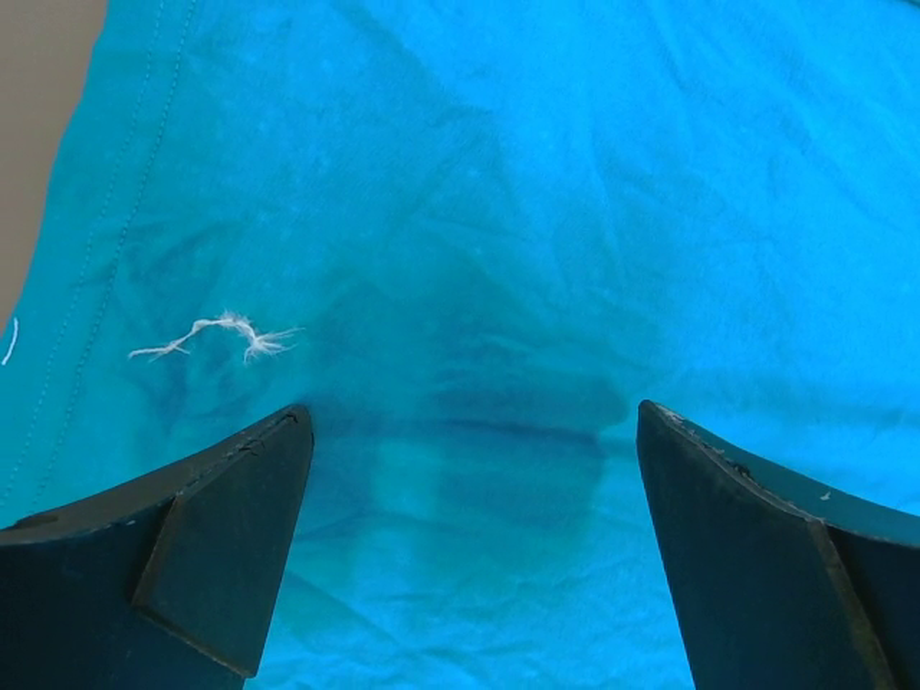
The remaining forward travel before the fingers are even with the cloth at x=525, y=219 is 0.050 m.
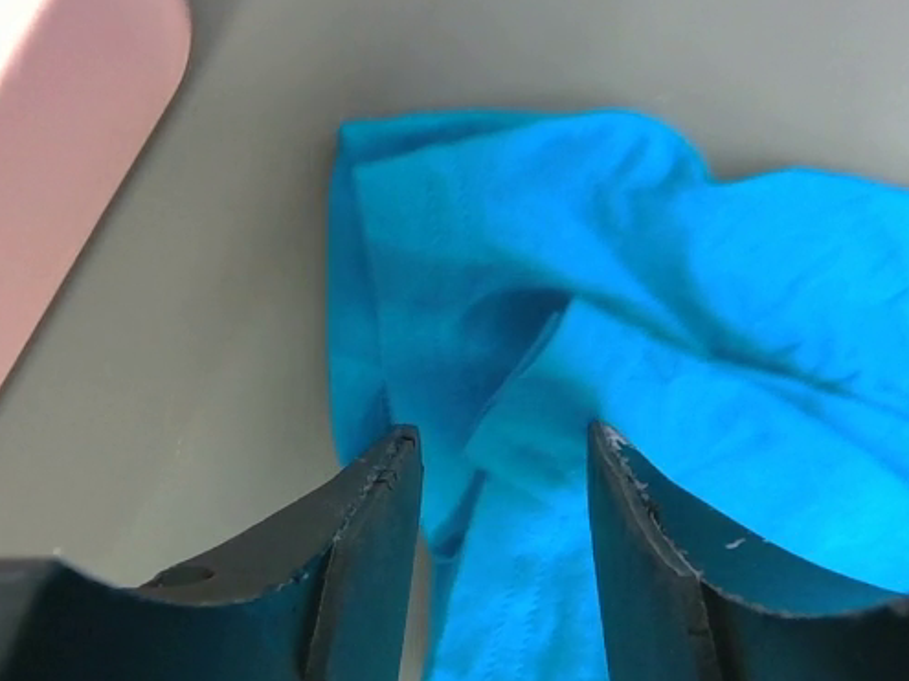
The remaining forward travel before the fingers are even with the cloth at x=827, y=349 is 0.039 m.
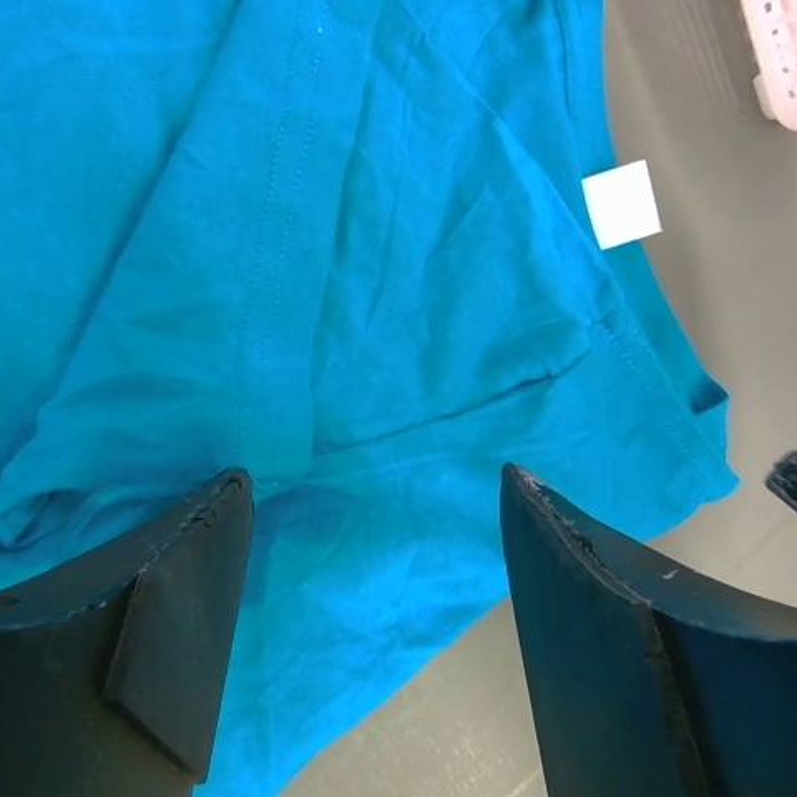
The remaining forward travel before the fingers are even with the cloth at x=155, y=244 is 0.049 m.
